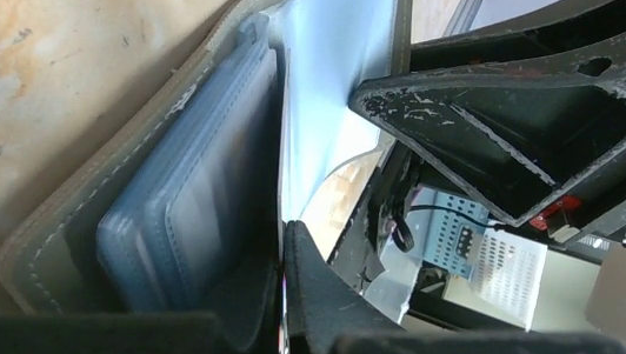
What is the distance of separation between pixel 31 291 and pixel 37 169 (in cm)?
1.9

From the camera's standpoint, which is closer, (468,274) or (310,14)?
(310,14)

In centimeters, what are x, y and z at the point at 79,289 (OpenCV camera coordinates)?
(-3.9, 1.9, 8.4)

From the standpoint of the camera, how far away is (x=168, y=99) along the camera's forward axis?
9.8cm

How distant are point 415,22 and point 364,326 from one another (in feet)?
0.927

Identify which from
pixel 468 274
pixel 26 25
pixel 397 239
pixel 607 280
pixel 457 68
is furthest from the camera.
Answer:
pixel 607 280

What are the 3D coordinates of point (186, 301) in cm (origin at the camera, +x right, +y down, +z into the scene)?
(-2.5, 2.4, 9.7)

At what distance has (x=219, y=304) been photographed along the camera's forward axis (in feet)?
0.287

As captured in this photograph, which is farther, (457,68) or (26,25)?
(457,68)

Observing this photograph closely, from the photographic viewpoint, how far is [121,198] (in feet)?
0.276

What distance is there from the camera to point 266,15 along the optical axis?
12.6 centimetres

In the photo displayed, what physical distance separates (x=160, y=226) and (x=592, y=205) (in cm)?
16.9

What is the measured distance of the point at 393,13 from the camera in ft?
0.609

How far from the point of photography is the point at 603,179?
0.606 feet

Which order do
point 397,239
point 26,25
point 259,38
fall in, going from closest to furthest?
point 26,25 → point 259,38 → point 397,239

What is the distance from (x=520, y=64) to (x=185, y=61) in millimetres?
121

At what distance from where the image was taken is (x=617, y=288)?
1.022 m

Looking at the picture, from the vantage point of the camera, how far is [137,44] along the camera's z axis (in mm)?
93

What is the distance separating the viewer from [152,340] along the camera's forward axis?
0.033 metres

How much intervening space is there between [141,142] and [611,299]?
45.30 inches

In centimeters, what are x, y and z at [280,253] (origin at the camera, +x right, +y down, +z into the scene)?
(-0.8, 1.8, 11.8)

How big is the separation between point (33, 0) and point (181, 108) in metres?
0.036

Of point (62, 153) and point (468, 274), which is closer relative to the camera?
point (62, 153)
